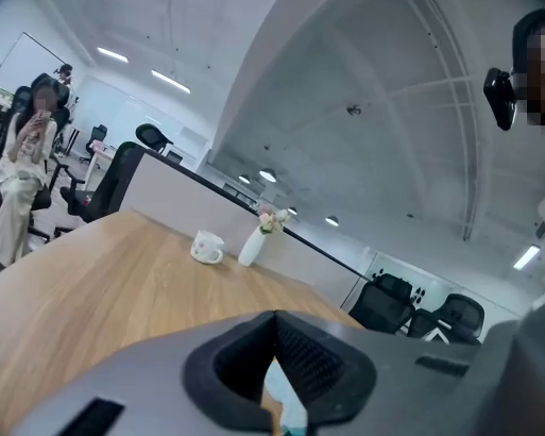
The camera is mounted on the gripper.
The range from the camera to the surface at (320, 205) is 21.0 ft.
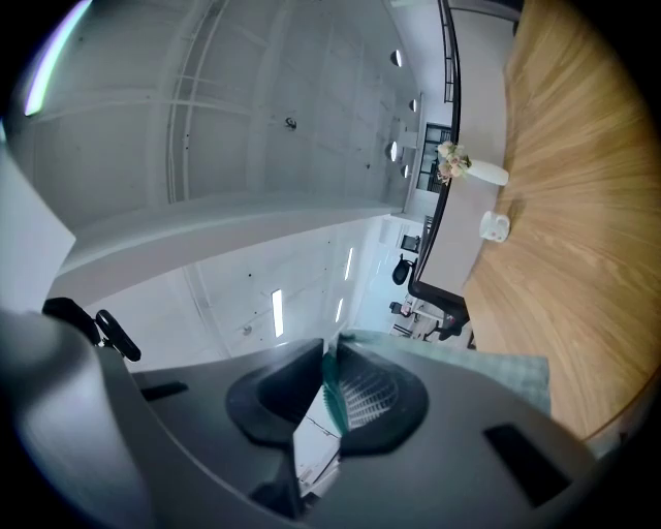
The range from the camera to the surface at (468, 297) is 1.9 ft.
